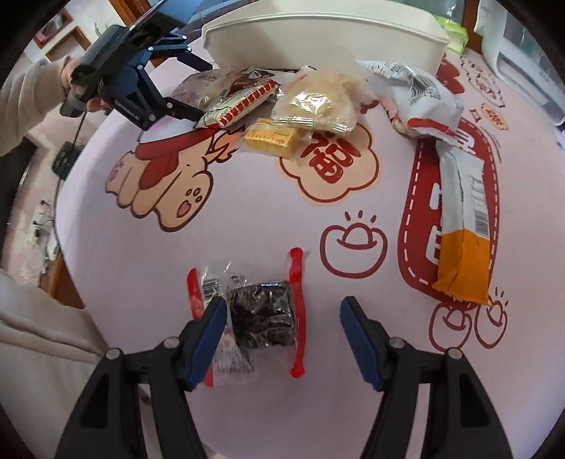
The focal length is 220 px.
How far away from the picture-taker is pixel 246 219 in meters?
0.158

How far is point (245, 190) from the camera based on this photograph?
6.54 inches

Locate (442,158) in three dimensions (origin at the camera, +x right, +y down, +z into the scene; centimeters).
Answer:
(13.2, -7.0, 13.2)

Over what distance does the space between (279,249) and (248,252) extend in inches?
0.87

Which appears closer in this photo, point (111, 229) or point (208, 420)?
point (208, 420)

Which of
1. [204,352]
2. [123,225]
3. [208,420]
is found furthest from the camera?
[123,225]

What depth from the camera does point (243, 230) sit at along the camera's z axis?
0.156m

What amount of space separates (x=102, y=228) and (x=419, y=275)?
1.072 ft

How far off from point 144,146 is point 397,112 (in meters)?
0.297

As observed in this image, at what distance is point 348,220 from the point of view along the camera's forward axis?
14.3cm

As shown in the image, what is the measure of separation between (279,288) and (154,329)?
11.4 cm

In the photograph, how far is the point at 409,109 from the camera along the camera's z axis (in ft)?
0.360

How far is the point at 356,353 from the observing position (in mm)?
86

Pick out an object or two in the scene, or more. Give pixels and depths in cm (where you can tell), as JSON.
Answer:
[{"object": "pale cartoon-print cloth", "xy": [247, 219], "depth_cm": 15.8}, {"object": "bin", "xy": [317, 39]}]

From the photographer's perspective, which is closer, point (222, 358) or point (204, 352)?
point (204, 352)

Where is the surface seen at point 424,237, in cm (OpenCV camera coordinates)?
(9.9, -0.4, 12.8)

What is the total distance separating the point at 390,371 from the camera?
62 millimetres

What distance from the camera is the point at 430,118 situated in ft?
0.343
